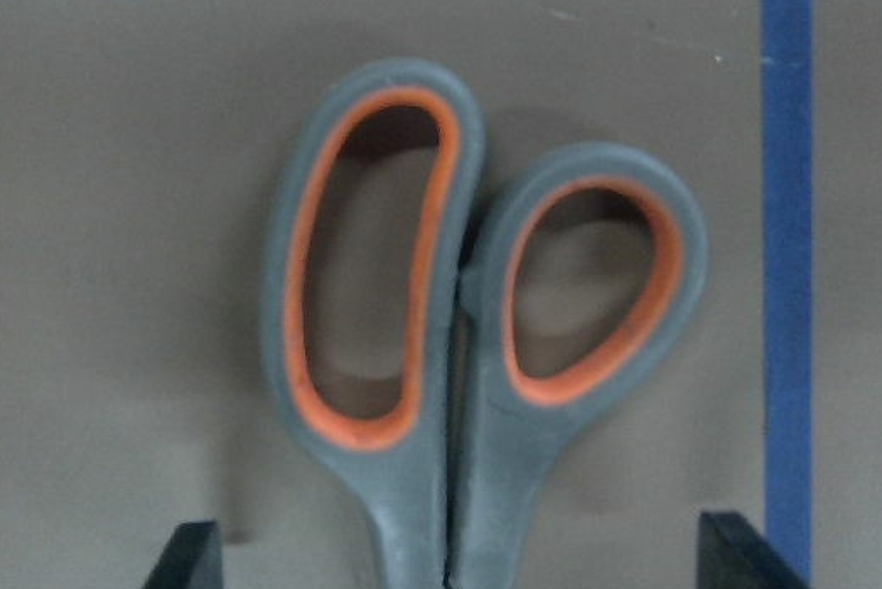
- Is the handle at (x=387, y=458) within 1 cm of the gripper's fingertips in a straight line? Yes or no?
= no
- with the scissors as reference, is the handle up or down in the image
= up
